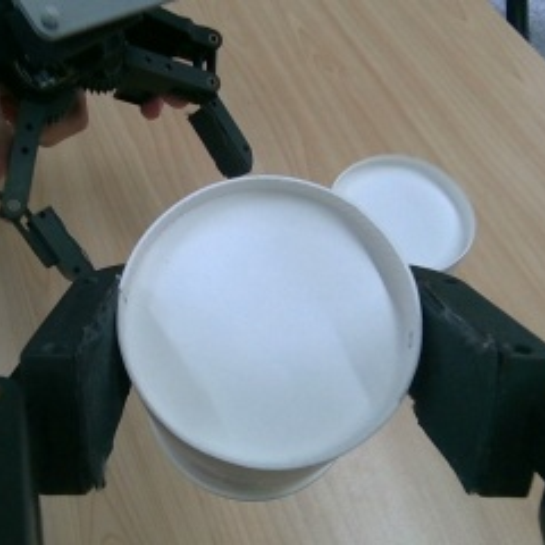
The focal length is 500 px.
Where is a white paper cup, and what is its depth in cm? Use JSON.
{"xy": [269, 314], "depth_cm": 8.5}
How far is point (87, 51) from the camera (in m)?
0.21
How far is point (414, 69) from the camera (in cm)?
46.7
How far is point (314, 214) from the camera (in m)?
0.09
